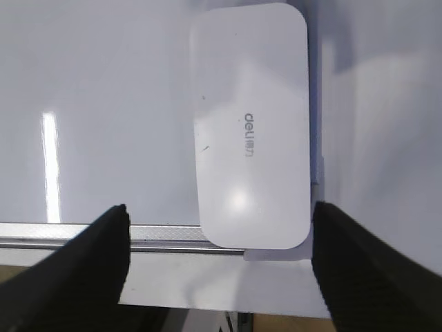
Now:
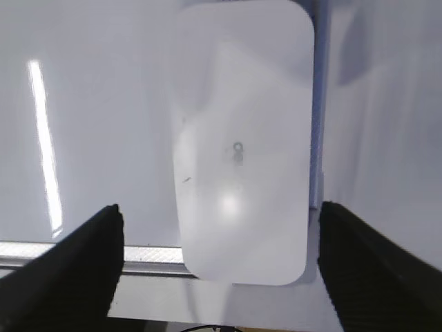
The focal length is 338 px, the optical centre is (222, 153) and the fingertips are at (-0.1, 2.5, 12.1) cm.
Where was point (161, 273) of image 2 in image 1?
[179, 248]
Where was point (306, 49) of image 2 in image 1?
[300, 44]
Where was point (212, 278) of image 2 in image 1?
[228, 240]
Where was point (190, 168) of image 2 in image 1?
[208, 139]
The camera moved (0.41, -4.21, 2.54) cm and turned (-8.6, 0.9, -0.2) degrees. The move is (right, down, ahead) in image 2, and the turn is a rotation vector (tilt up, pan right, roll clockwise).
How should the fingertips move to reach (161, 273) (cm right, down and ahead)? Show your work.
In image 1: (179, 248)
Lens distortion: small
Corrected for the turn = (179, 248) rotated by (8.6, -0.9, 0.2) degrees = (175, 195)
Disparity in y = 195 - 273 = -78 px
Pixels from centre = 195 - 153 = 42 px
Depth = (focal length * move down - pixels from centre * move ahead) / disparity = (338 * (-4.21) - 42 * 2.54) / (-78) = (-1422.98 - 106.68) / (-78) = -1529.66 / (-78) = 19.6 cm
Right of the camera = (x - centre x) * depth / focal length = (161 - 222) * 19.6 / 338 = -3.5 cm
Down from the camera = (y - centre y) * depth / focal length = (273 - 153) * 19.6 / 338 = 7.0 cm
From the fingertips = (right, down, depth) - fingertips = (-3.5, 7.0, 19.6) - (-0.1, 2.5, 12.1) = (-3.4, 4.5, 7.5) cm
Is that point where the fingertips would close? no
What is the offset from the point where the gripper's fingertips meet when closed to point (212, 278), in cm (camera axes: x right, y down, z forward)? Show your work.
In image 1: (228, 240)
Lens distortion: small
Corrected for the turn = (228, 240) rotated by (8.6, -0.9, 0.2) degrees = (222, 188)
Disparity in y = 188 - 278 = -90 px
Pixels from centre = 188 - 153 = 35 px
Depth = (focal length * move down - pixels from centre * move ahead) / disparity = (338 * (-4.21) - 35 * 2.54) / (-90) = (-1422.98 - 88.9) / (-90) = -1511.88 / (-90) = 16.8 cm
Right of the camera = (x - centre x) * depth / focal length = (212 - 222) * 16.8 / 338 = -0.5 cm
Down from the camera = (y - centre y) * depth / focal length = (278 - 153) * 16.8 / 338 = 6.2 cm
From the fingertips = (right, down, depth) - fingertips = (-0.5, 6.2, 16.8) - (-0.1, 2.5, 12.1) = (-0.4, 3.7, 4.7) cm
Is that point where the fingertips would close? no
